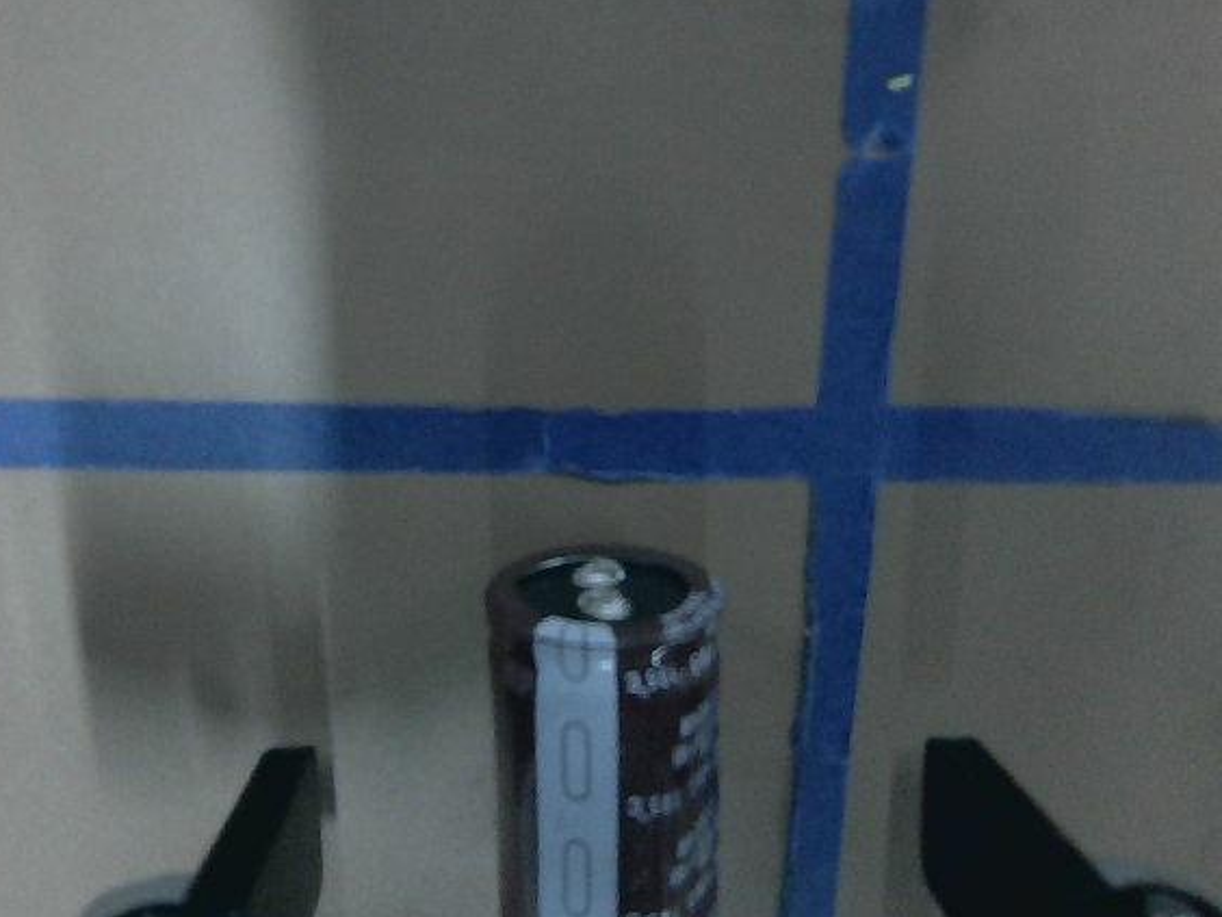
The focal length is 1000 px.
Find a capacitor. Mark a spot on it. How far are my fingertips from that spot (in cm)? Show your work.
Where the fingertips would meet: pixel (612, 766), depth ≈ 16.0 cm
Capacitor: pixel (603, 631), depth ≈ 13.0 cm
Forward = object depth − fingertip depth = 13.0 − 16.0 = -3.0 cm
Right of the fingertips ≈ -0.3 cm
Down from the fingertips ≈ -2.9 cm
Straight-line distance = √(forward² + right² + down²) = √((-3.0)² + (-0.3)² + (-2.9)²) = 4.2 cm
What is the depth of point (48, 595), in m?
0.151
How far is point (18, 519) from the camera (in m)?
0.148
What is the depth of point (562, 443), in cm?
14.7
